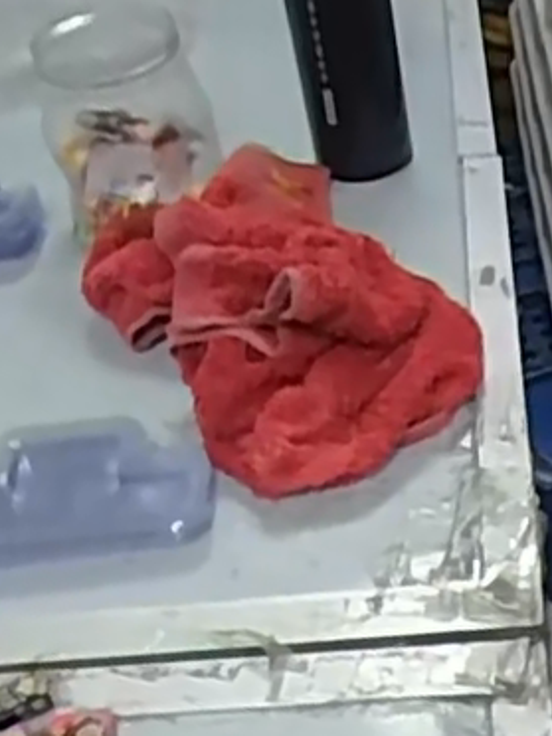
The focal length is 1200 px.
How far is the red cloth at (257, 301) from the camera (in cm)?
62.8
